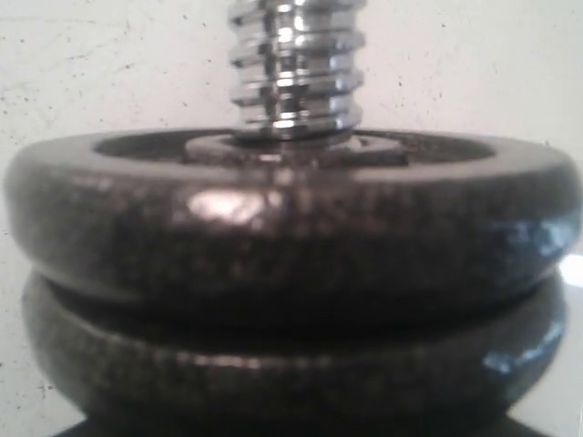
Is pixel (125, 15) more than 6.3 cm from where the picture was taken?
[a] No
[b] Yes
b
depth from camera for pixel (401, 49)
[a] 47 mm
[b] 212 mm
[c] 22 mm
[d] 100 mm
b
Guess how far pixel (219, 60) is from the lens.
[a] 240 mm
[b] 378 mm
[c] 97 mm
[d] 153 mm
d
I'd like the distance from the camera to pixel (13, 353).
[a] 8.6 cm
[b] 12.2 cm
b
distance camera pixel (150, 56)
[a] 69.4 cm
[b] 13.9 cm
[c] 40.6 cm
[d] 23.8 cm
b
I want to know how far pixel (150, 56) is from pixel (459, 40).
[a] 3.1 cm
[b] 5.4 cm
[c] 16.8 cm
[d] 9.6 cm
c
